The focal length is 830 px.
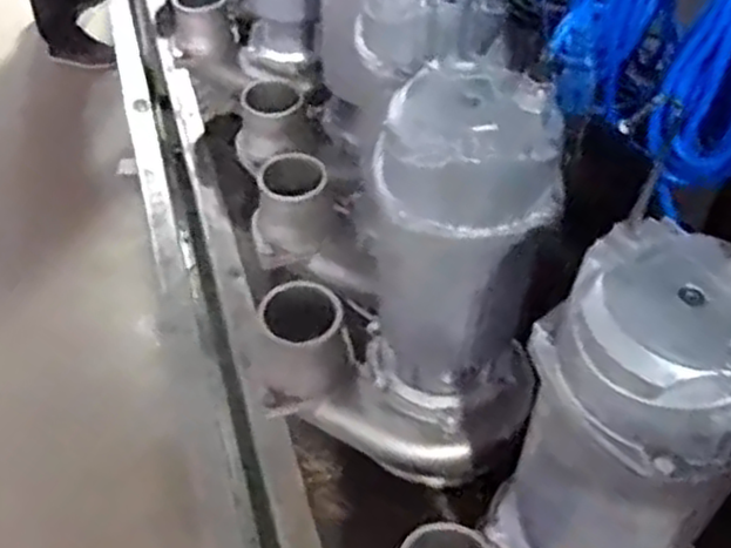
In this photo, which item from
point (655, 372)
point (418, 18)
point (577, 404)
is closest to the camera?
point (655, 372)

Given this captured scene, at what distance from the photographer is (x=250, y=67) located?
3.677 ft

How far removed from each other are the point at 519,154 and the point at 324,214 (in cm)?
39.2

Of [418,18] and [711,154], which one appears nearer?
[711,154]

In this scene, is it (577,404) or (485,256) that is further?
(485,256)

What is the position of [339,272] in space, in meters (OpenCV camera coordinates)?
(-0.029, -0.002, 0.882)

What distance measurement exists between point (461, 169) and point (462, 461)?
0.311 metres

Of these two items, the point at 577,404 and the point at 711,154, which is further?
the point at 711,154

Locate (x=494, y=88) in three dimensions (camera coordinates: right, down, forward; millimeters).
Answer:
(89, -131, 585)

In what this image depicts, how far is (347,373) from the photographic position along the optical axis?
778 mm

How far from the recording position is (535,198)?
22.85 inches

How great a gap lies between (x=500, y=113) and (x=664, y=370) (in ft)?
0.703

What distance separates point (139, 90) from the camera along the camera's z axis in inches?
48.48

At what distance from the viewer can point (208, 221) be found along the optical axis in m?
1.034

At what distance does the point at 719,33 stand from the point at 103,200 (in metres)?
2.440

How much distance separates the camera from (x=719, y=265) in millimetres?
474

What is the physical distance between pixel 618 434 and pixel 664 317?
71 mm

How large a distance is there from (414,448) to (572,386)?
29.7 cm

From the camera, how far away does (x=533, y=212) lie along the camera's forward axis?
1.908ft

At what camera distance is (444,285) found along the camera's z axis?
0.617m

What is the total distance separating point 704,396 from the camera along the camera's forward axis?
425mm

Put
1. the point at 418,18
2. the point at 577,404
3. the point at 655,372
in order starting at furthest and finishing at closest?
the point at 418,18 → the point at 577,404 → the point at 655,372

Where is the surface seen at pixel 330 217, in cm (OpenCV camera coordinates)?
(-4.0, -6.2, 89.6)
